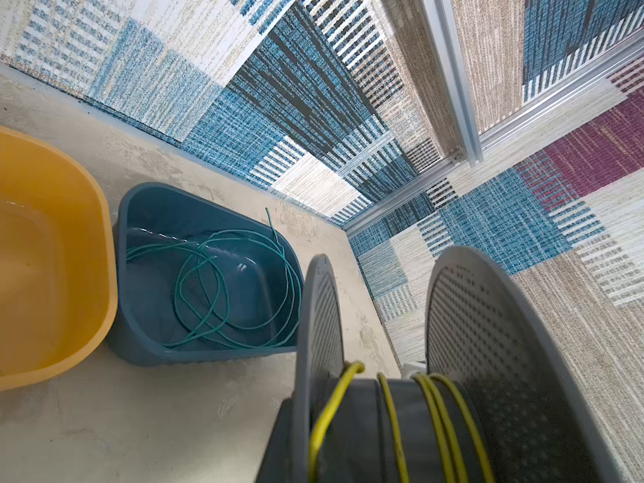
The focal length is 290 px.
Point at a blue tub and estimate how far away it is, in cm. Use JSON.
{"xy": [163, 214], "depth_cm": 31.7}
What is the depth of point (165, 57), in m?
0.36
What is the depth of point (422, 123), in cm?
62.5
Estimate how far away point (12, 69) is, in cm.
31.1
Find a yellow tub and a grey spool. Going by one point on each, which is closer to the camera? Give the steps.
Yellow tub: at (14, 265), depth ≈ 22.0 cm
Grey spool: at (491, 347), depth ≈ 9.4 cm
Compare the depths: 9.4 < 22.0
Closer to the camera: grey spool
